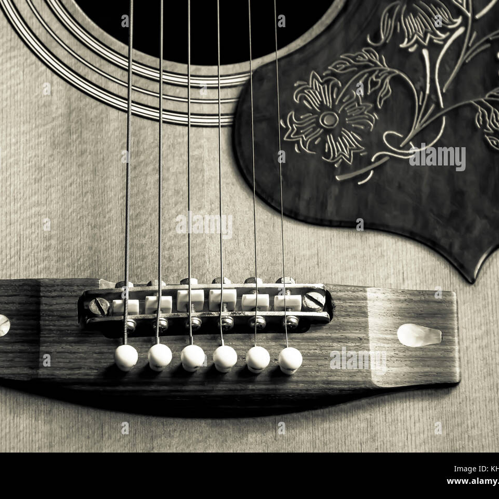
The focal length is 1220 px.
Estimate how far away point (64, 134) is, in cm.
45.3
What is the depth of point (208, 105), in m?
0.459
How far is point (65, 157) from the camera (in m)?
0.450
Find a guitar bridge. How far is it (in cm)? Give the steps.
Position in the image: (205, 309)
Endpoints: (79, 311), (332, 305)
Size in pixels = √((332 - 79)² + (311 - 305)²) = 253 px
Physical size ≈ 8.5 cm
Depth = focal length × physical size / size in pixels = 1220 × 8.5 / 253 = 41.0 cm
